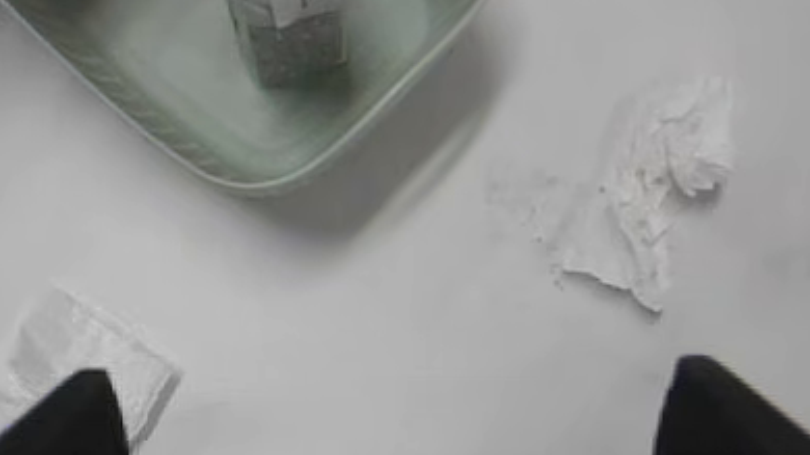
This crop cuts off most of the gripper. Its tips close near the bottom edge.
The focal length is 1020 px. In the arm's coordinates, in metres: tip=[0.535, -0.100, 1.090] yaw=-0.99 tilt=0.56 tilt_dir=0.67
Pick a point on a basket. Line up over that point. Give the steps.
Basket: at (426, 5)
Where the gripper would land: (427, 392)
Gap right in the picture ≈ 0.001 m
Gap up in the picture ≈ 0.164 m
Picture right, in the arm's axes = (cos(yaw), sin(yaw)) = (cos(-0.99), sin(-0.99)) = (0.549, -0.836)
Picture up, in the arm's axes = (-sin(yaw), cos(yaw)) = (0.836, 0.549)
Move = gap right · picture right + gap up · picture up = 0.001 · (0.549, -0.836) + 0.164 · (0.836, 0.549) = (0.138, 0.089) m
New position = tip + move = (0.535, -0.100) + (0.138, 0.089) = (0.673, -0.011) m
Length of the move = √(0.138² + 0.089²) = 0.164 m
Lined up already (within 0.02 m)? 0.164 ≥ 0.02, so no
